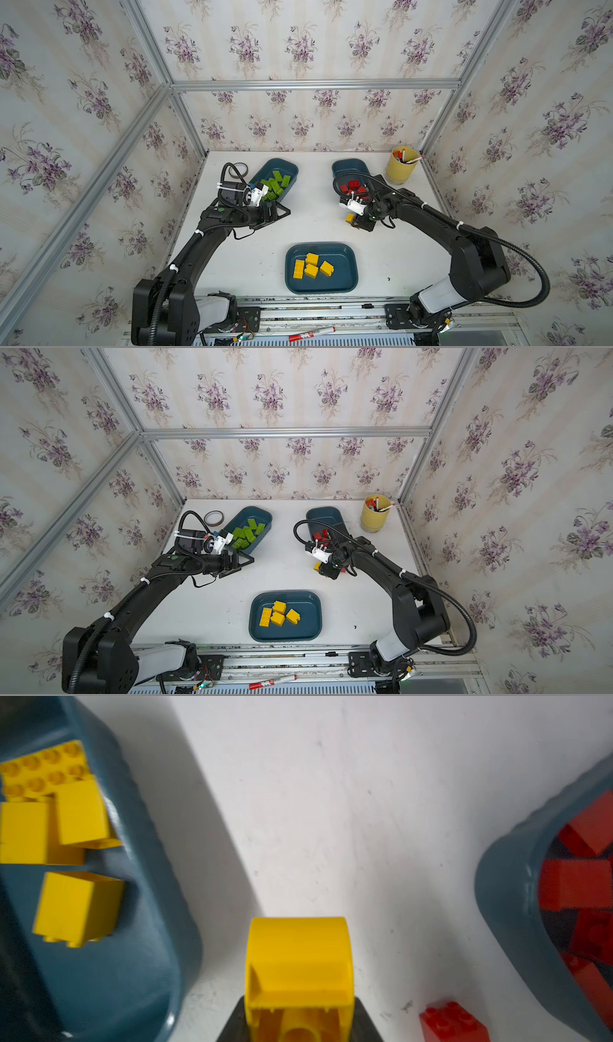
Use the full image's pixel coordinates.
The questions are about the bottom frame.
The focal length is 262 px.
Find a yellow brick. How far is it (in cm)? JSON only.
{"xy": [300, 952], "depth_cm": 7.4}
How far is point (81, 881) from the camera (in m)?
0.17
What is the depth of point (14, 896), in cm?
20.3
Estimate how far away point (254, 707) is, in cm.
20.8
